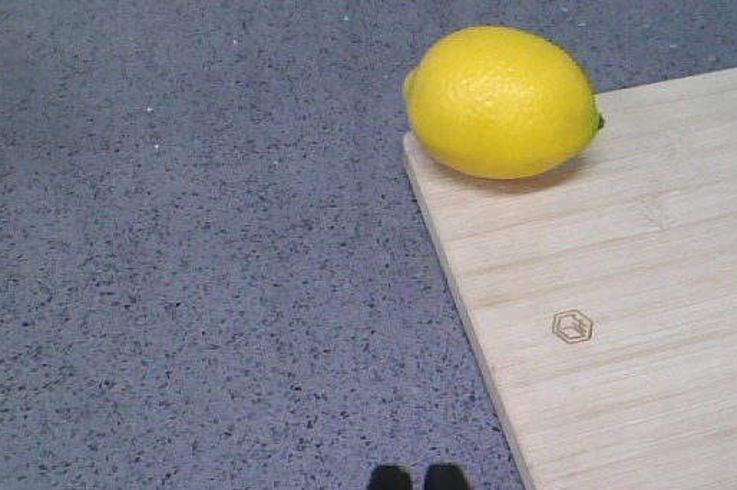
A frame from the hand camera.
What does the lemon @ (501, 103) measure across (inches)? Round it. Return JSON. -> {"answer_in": 3}
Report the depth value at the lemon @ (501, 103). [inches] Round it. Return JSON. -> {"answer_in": 12}
